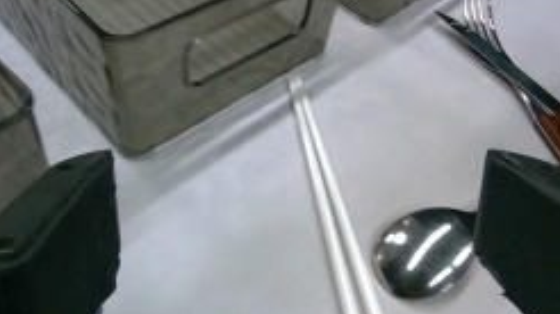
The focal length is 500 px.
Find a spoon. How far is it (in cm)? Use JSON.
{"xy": [424, 244], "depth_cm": 22.2}
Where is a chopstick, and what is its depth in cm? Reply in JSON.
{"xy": [331, 208], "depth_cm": 24.2}
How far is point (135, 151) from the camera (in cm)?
24.5
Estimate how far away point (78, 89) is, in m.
0.249
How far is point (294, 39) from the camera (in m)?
0.279
